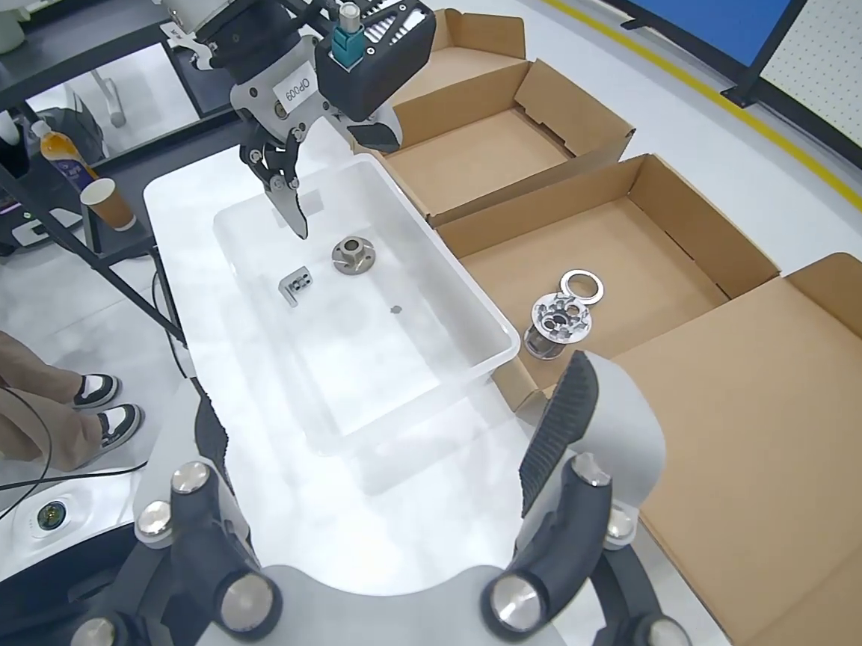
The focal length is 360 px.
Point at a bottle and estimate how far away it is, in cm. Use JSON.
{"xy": [59, 156], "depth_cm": 83.0}
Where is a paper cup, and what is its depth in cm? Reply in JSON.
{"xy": [109, 202], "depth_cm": 90.4}
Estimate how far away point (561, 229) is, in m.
0.481
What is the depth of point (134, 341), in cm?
118.4
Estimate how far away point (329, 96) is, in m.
0.197
